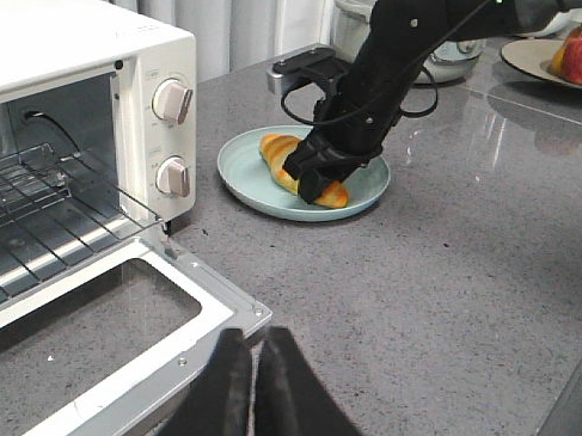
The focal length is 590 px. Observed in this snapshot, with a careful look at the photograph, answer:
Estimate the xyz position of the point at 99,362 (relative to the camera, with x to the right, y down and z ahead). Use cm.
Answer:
(-14.5, 10.9, 44.2)

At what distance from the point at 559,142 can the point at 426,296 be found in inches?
16.02

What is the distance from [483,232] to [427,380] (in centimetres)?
22.3

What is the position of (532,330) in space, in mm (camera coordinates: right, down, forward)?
(204, 95, 519)

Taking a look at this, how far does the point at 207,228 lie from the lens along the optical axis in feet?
1.941

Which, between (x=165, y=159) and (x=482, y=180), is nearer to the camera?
(x=165, y=159)

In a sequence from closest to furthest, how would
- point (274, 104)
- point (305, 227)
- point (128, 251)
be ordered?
point (128, 251), point (305, 227), point (274, 104)

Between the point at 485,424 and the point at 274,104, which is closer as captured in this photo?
the point at 485,424

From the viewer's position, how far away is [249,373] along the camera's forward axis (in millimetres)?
93

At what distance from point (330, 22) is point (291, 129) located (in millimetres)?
413

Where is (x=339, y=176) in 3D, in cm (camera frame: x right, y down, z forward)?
(5.1, -4.4, 61.8)

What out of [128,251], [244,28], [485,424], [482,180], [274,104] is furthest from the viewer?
[244,28]

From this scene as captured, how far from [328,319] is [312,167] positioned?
6.63 inches

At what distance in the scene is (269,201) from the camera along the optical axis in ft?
2.064

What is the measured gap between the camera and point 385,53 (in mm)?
506

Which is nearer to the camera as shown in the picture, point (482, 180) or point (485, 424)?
point (485, 424)

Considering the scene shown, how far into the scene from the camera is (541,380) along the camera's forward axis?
0.475m

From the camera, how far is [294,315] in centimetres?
50.5

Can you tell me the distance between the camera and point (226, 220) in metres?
0.606

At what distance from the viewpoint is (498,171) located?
74.2 cm

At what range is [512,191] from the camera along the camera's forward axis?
70.4 centimetres

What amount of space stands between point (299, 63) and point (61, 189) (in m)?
0.263

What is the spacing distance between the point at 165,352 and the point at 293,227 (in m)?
0.229
